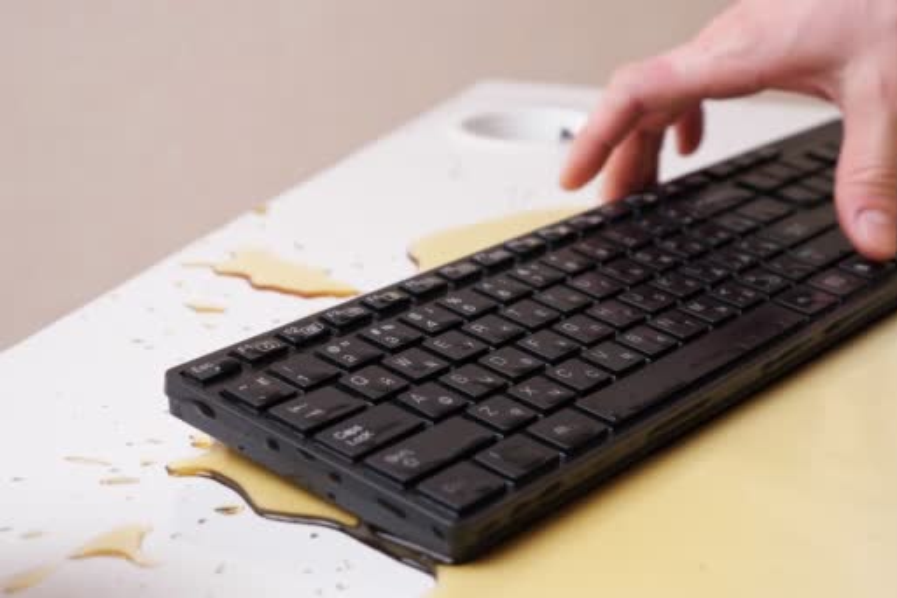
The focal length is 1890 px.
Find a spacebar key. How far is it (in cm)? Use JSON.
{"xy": [689, 364], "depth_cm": 70.3}
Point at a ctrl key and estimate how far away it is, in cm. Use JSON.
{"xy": [462, 486], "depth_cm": 60.5}
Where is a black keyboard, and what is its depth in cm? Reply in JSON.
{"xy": [586, 340], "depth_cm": 71.1}
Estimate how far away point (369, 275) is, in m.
0.85
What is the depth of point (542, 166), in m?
1.04
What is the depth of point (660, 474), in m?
0.67
